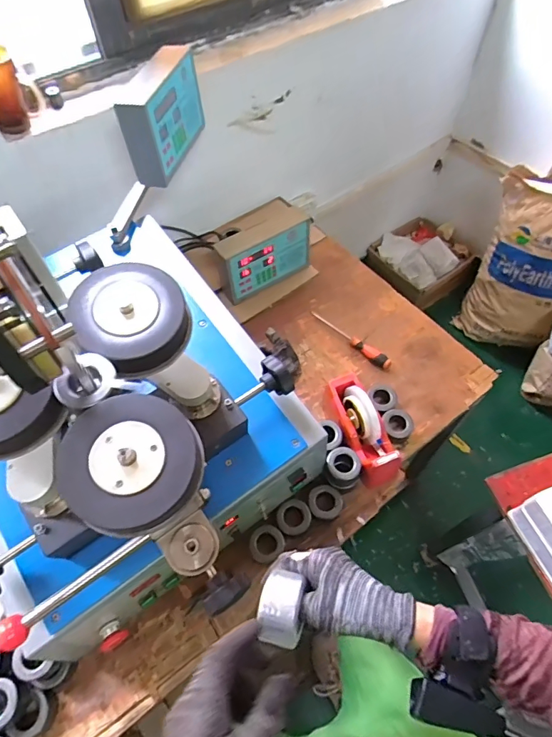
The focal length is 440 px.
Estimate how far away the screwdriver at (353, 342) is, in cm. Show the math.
Edges: (311, 312), (390, 366)
Real size parallel to the image plane ≈ 21.7 cm
Apparent size = √((390 − 311)² + (366 − 312)²) = 96 px
Distance = focal length × real size ÷ apparent size = 440 × 21.7 ÷ 96 = 99.5 cm
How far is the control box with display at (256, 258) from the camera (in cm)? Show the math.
Edges: (219, 270), (310, 220)
Real size parallel to the image plane ≈ 25.0 cm
Apparent size = √((310 − 219)² + (270 − 220)²) = 104 px
Distance = focal length × real size ÷ apparent size = 440 × 25.0 ÷ 104 = 105.8 cm
